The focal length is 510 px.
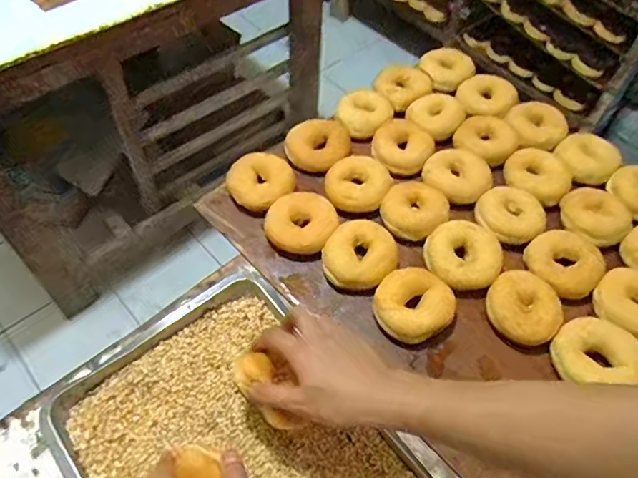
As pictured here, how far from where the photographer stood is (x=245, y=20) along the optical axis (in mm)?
1514

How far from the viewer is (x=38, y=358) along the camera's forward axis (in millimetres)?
1453

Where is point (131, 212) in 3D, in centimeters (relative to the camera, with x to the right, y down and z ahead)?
(-55.8, -8.0, 151.2)

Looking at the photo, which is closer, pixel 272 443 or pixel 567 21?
pixel 272 443

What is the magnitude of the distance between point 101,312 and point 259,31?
971mm

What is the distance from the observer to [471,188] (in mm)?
743

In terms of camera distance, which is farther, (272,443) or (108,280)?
(108,280)

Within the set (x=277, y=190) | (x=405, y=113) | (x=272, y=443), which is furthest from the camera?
(x=405, y=113)

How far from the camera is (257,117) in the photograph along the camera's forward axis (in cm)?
177.5

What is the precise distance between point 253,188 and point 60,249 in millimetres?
918

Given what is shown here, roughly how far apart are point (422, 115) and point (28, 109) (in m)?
0.86

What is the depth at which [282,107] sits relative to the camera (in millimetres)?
1758

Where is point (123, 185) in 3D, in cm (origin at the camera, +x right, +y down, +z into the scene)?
(-55.6, -15.1, 144.1)

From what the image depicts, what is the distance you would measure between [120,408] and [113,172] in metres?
0.95

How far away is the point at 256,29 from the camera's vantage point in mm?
1526

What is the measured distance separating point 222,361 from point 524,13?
1700 millimetres

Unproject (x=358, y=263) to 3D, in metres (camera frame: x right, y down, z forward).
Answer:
(0.053, 0.033, 0.674)

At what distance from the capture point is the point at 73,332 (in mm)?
1505

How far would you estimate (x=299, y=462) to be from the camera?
0.54 m

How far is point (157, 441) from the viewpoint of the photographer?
54.9 cm

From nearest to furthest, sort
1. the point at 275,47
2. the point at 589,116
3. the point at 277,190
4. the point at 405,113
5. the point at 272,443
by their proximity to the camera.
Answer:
the point at 272,443
the point at 277,190
the point at 405,113
the point at 275,47
the point at 589,116

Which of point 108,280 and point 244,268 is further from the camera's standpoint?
point 108,280

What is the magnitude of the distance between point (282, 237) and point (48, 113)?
76.7cm
